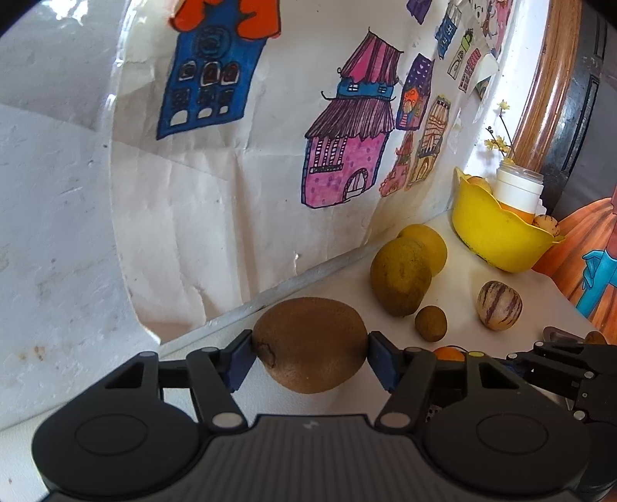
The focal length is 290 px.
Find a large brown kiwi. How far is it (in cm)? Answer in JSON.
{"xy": [311, 344], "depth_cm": 12.4}
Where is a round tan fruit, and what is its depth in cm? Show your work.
Position in the image: (401, 276)
Endpoints: (392, 240), (409, 314)
Size in pixels = sqrt((409 - 392)^2 + (314 - 240)^2) = 76 px
True size: about 6.1 cm
Depth = focal length * true size / size in pixels = 290 * 6.1 / 76 = 23.3 cm
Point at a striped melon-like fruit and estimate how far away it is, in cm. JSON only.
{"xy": [500, 304], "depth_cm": 23.2}
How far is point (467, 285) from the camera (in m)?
0.309
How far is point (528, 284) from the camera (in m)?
0.377
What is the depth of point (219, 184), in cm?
10.6
